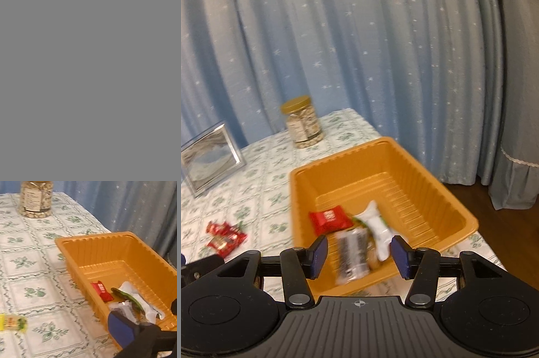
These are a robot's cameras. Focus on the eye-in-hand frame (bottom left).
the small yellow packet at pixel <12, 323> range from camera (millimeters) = 277
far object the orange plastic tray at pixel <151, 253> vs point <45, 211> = point <45, 211>
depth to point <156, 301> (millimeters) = 411
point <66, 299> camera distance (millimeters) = 362
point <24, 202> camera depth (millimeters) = 551
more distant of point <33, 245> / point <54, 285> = point <33, 245>
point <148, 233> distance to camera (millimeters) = 1352
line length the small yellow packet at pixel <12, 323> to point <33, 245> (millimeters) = 226
